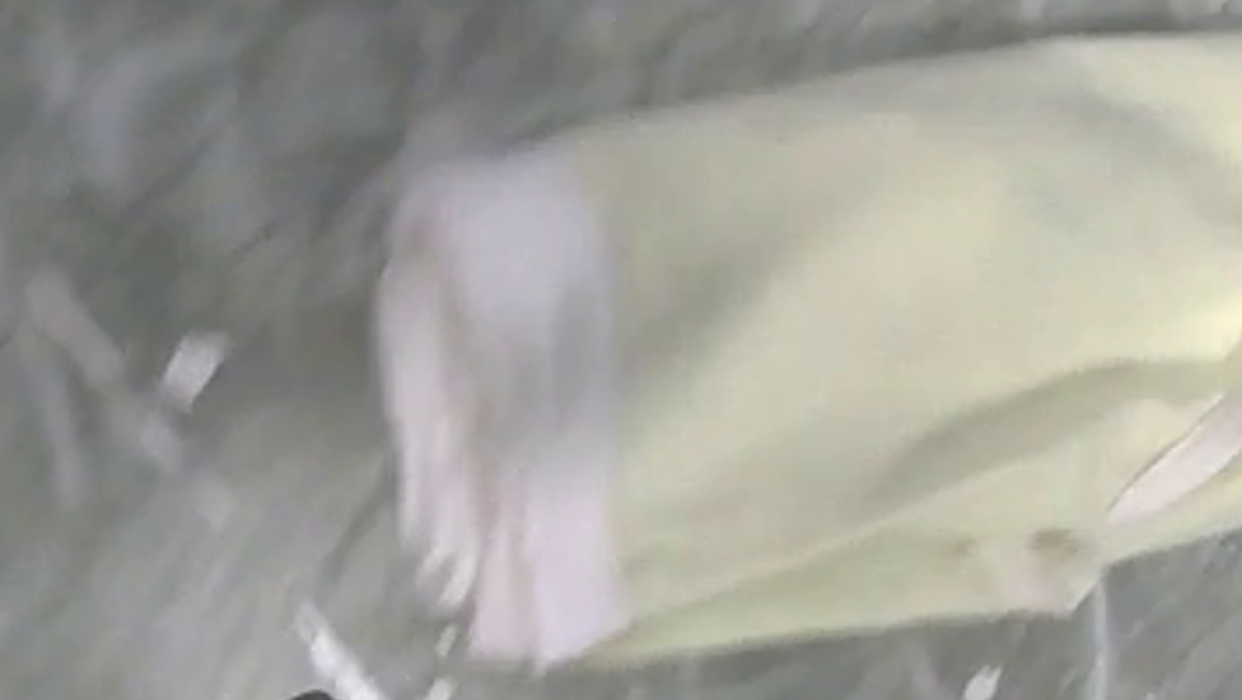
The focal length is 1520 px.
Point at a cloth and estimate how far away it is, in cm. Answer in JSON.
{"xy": [876, 344], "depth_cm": 22.6}
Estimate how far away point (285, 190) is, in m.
0.20
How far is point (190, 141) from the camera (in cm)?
19.9
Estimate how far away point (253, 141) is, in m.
0.20
